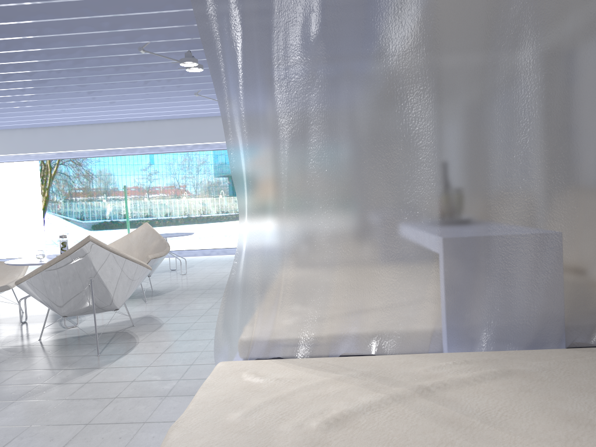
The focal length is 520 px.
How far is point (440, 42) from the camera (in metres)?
1.70

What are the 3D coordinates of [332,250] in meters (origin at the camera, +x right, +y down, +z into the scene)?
(0.12, 0.09, 1.77)

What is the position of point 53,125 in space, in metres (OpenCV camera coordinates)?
(-4.34, -1.74, 9.16)

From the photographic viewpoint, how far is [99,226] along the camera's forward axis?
36.3ft

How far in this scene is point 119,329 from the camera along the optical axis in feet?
12.9

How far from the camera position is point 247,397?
1345 mm

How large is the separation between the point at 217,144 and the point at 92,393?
22.9 ft

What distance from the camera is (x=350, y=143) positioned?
5.77ft

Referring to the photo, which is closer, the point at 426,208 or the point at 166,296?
the point at 426,208

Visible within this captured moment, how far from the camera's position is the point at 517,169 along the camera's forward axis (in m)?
1.76

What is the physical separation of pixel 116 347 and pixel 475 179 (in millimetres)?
2632

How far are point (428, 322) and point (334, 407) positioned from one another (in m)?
0.65

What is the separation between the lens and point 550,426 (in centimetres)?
110

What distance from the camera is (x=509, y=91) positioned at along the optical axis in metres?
1.76

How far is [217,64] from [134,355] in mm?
2078

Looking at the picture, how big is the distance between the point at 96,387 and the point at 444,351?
1.82 m

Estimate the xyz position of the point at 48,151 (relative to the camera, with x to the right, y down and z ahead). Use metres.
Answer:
(-4.45, -1.29, 9.21)

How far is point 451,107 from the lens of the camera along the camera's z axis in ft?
5.65

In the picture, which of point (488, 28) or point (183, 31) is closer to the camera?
point (488, 28)

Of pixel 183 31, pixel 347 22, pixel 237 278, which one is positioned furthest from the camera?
pixel 183 31

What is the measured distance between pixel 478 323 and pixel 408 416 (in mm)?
743

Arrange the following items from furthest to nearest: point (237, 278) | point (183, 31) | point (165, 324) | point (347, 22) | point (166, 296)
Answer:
point (166, 296), point (183, 31), point (165, 324), point (237, 278), point (347, 22)

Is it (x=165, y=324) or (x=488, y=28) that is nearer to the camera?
(x=488, y=28)
